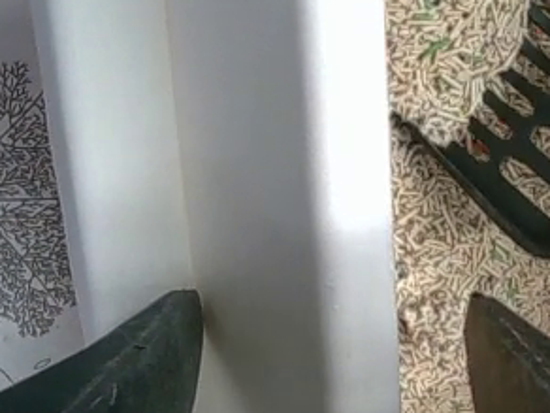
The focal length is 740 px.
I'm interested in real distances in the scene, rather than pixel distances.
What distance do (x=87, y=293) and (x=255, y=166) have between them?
48 mm

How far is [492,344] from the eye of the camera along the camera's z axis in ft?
0.390

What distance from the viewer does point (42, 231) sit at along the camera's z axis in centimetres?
25.3

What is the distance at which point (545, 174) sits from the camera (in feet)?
0.809

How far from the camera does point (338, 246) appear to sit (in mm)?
98

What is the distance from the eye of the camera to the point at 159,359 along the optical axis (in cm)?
11.7

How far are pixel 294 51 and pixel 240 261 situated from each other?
0.041 m

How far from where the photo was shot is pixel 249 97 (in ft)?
0.353

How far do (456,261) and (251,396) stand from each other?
0.556 ft

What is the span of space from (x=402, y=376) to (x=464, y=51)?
0.416 ft

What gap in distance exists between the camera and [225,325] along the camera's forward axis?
0.134 meters

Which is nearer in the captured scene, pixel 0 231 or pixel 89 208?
pixel 89 208

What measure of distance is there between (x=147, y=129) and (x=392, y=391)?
2.47 inches

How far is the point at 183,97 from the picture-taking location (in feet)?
0.425

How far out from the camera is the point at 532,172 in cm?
25.3

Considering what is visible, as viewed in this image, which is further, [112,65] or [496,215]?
[496,215]

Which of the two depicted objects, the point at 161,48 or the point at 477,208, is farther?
the point at 477,208

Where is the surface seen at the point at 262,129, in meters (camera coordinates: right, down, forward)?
(-0.002, -0.011, 0.106)

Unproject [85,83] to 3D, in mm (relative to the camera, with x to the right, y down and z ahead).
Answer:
(-32, -21, 130)

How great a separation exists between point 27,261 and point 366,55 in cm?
18.9

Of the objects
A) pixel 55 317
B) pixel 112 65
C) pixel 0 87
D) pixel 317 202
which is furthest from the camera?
pixel 55 317

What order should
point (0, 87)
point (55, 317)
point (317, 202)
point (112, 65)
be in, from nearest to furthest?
point (317, 202) < point (112, 65) < point (0, 87) < point (55, 317)

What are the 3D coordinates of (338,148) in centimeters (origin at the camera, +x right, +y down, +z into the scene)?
(0.8, -0.7, 9.5)
